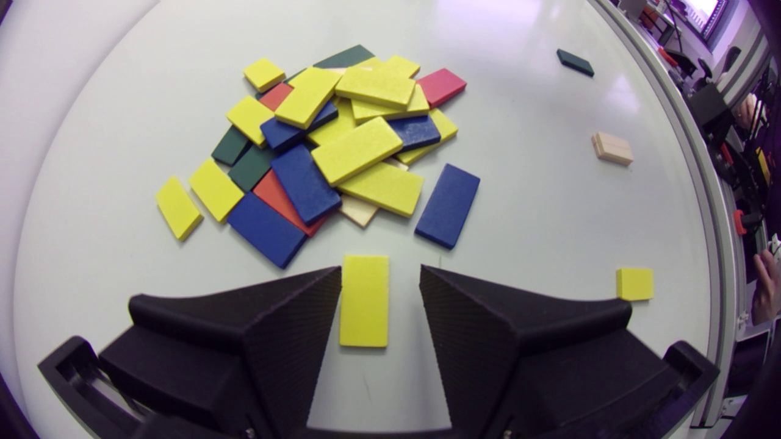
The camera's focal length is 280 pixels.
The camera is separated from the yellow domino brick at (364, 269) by 0.12 m.
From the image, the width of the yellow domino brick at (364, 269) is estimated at 0.02 m.
